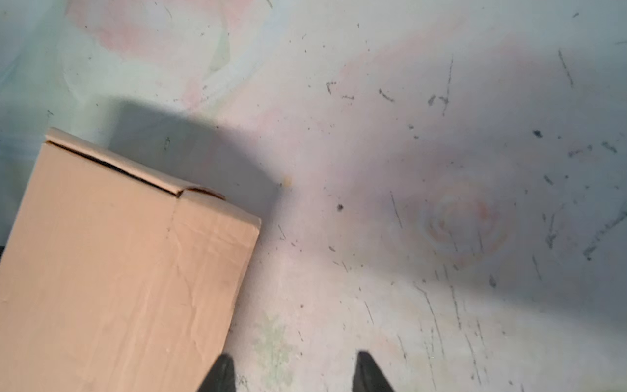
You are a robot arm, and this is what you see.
Measured from the camera, the spot at pixel [597, 261] is 0.15 m away.
The spot at pixel [350, 182] lies at roughly 0.18 m from the camera.
The spot at pixel [383, 177] has a depth from the camera of 0.17 m.
In the real scene, the spot at pixel [350, 182] and the spot at pixel [263, 53] are separated by 0.09 m, point to point.
Between the spot at pixel [131, 252] and the spot at pixel [188, 163], the lens is nearest to the spot at pixel [131, 252].
A string stretched from the spot at pixel [6, 285] to the spot at pixel [383, 177] would measure 0.21 m.
